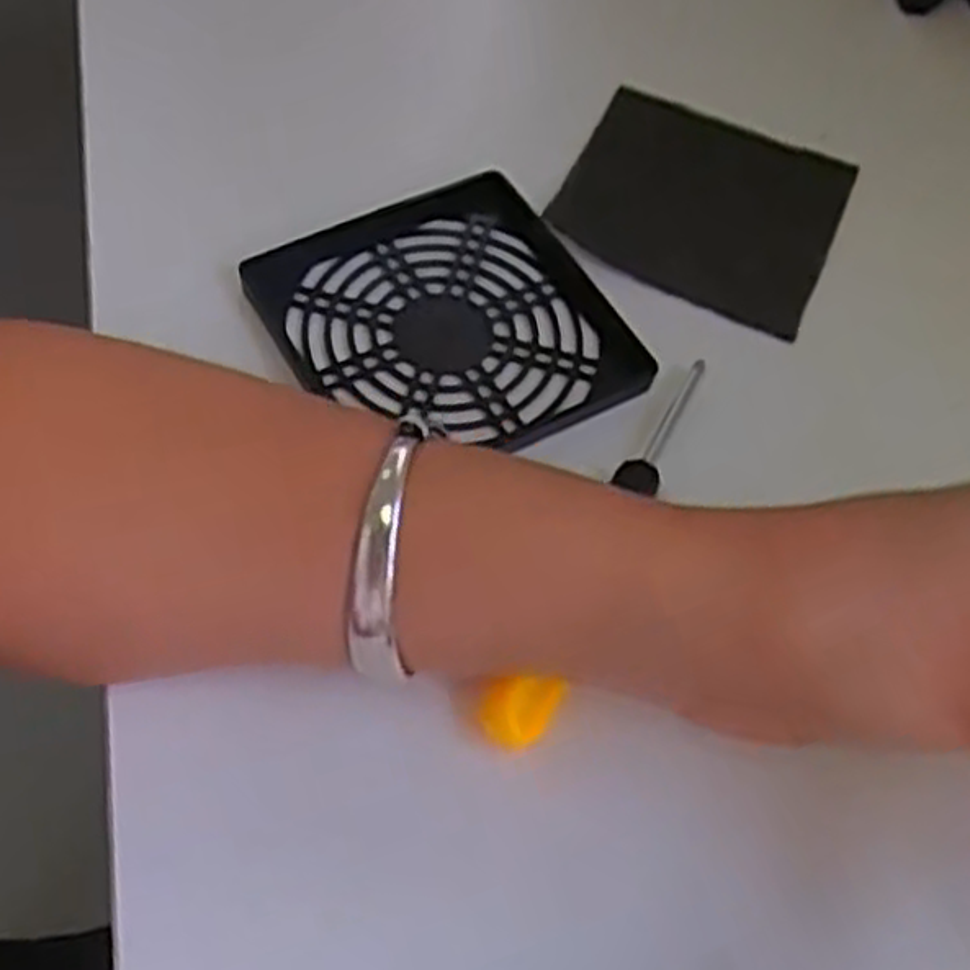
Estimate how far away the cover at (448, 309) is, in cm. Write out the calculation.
Endpoints: (300, 383), (576, 260)
Physical size ≈ 9.6 cm
Apparent size = sqrt((576 - 300)^2 + (383 - 260)^2) = 302 px
Focal length ≈ 1140 px
Distance = focal length * physical size / apparent size = 1140 * 9.6 / 302 = 36.2 cm
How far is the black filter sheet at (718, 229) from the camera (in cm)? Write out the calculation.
Endpoints: (573, 164), (825, 262)
Physical size ≈ 9.5 cm
Apparent size = sqrt((825 - 573)^2 + (262 - 164)^2) = 270 px
Distance = focal length * physical size / apparent size = 1140 * 9.5 / 270 = 40.1 cm
